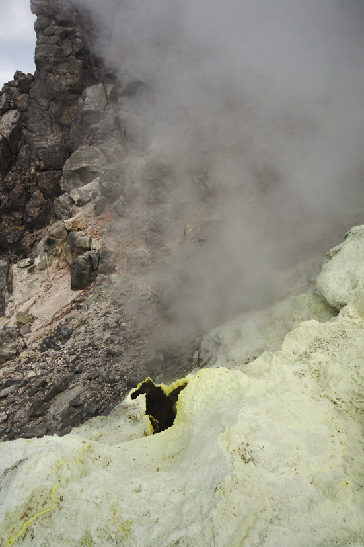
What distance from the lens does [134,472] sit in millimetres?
2570

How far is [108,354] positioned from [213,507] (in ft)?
17.6

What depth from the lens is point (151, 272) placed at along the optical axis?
9.15 meters

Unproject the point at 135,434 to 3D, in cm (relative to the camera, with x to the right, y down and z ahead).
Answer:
(-59, 202, 377)

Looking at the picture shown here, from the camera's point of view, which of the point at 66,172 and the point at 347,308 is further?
the point at 66,172

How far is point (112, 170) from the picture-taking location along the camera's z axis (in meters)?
10.9

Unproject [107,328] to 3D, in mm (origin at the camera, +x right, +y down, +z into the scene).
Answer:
(-1932, 1419, 7773)

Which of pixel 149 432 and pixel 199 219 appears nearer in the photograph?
pixel 149 432

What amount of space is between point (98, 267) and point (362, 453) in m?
8.69

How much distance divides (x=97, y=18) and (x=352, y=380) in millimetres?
16868

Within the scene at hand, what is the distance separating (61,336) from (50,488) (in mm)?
6599

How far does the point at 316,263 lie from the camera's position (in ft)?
19.6

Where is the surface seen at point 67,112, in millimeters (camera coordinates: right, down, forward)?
(-5660, -7951, 14875)

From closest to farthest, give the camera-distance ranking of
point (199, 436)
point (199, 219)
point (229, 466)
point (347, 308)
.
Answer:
point (229, 466) → point (199, 436) → point (347, 308) → point (199, 219)

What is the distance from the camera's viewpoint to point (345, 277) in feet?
13.1

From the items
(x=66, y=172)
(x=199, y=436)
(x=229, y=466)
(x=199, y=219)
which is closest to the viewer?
(x=229, y=466)

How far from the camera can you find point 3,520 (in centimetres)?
192

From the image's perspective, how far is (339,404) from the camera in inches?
105

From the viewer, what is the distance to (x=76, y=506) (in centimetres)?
201

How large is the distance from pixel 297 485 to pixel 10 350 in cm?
867

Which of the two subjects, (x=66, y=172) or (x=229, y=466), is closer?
(x=229, y=466)

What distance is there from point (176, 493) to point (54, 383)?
554cm

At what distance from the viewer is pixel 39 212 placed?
15.6 m
